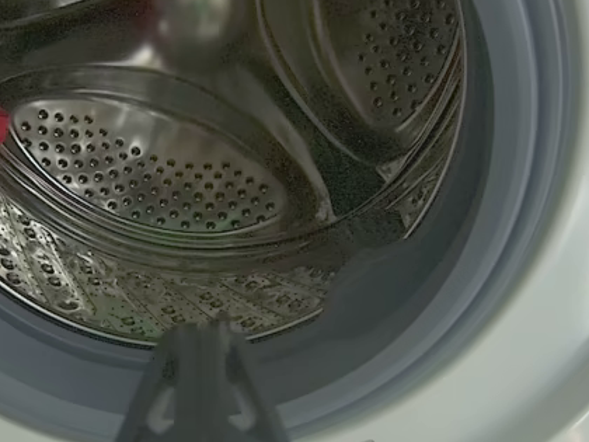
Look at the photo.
- how far away is the point at (77,385) from the camera in this shot
In meters, please. Answer in a sentence.
- The camera is 0.382 meters from the point at (77,385).
- dist the point at (283,75) to the point at (77,385), in meters? Answer in a sentence.
- I'd say 0.391 meters.
- Quick one: the point at (283,75) nearer the lens than the point at (344,413)? (Y/N)
- N
- Would you say the point at (10,54) or the point at (89,410) is farther from the camera? Answer in a sentence.
- The point at (10,54) is the farther one.
- Give me the range from the camera to the point at (529,125). In meters, please. Answer in a sentence.
- Its depth is about 0.307 meters.
- Camera distance of the point at (549,155), in meters? Tell me briefly.
- 0.312 meters, roughly.
- What is the direct line distance between the point at (529,125) and the point at (549,155), in meters? Tell me briefly.
- 0.016 meters
